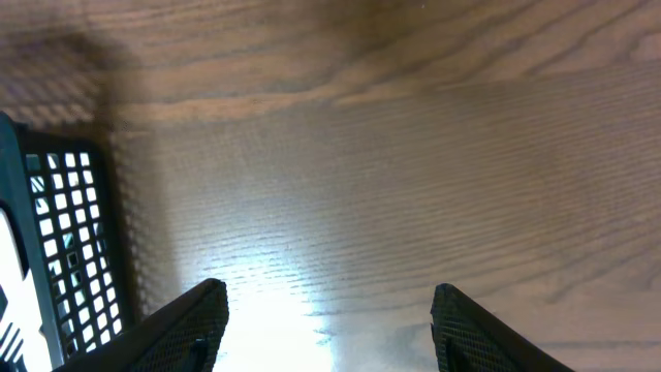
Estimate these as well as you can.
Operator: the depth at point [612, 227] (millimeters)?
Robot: 258
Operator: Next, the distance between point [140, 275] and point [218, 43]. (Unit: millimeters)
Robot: 188
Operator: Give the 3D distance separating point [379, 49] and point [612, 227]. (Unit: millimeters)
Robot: 227
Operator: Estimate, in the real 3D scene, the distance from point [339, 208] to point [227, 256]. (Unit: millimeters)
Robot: 95
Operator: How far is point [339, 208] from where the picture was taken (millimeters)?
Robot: 257
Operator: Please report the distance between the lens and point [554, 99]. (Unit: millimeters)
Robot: 247
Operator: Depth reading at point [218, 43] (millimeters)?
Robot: 244
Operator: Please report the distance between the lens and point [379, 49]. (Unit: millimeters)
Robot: 244
